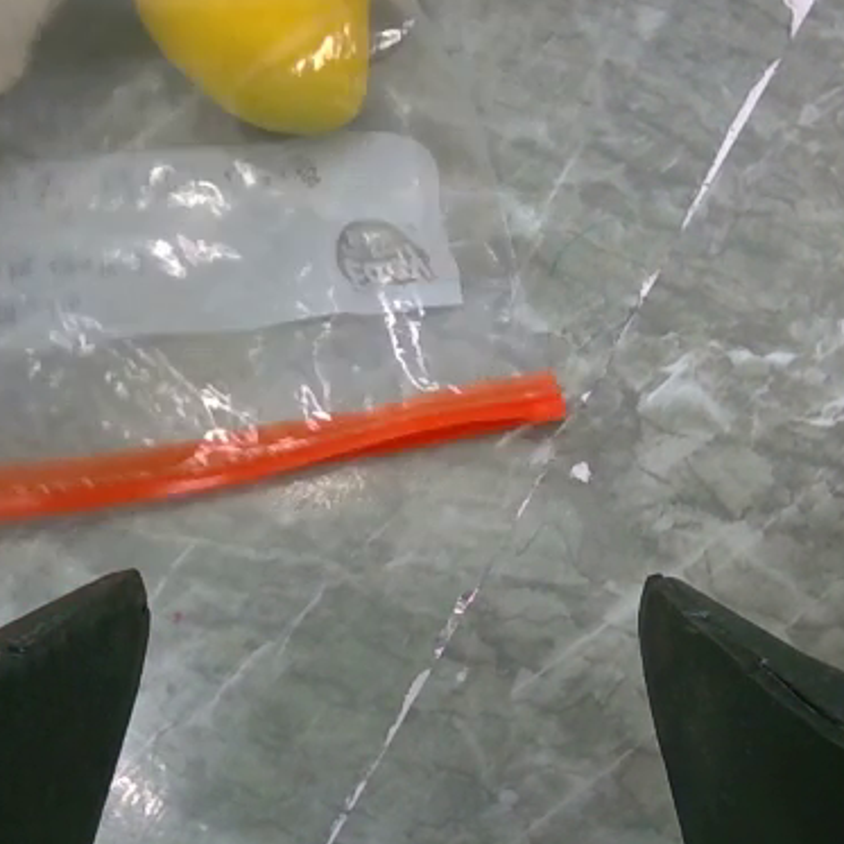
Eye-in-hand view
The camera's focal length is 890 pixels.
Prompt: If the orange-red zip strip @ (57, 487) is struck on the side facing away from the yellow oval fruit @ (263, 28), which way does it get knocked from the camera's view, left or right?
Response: right

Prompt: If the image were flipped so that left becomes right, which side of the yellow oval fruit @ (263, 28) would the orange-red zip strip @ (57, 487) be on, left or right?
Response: right

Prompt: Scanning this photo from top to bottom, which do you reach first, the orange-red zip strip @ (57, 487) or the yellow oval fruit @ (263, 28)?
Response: the yellow oval fruit

